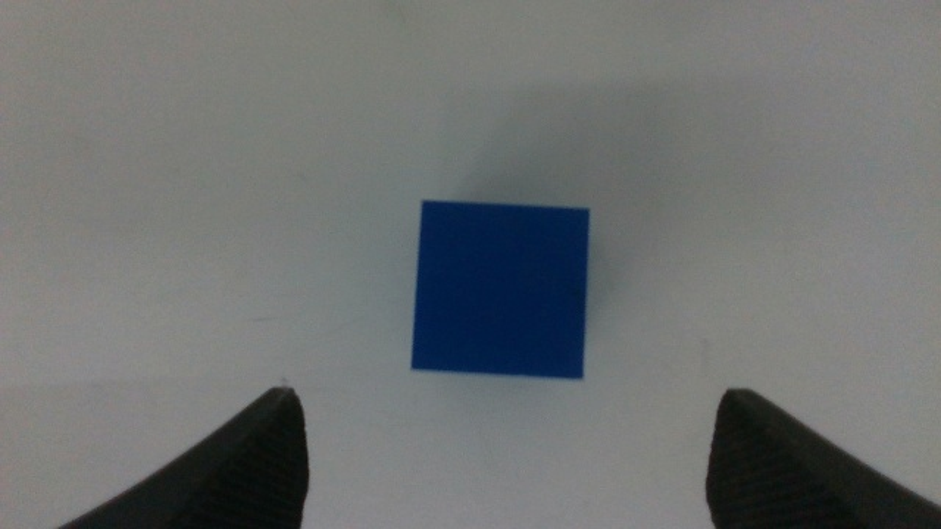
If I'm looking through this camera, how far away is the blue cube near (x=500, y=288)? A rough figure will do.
It's roughly 0.19 metres from the lens.
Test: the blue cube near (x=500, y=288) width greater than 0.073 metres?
No.
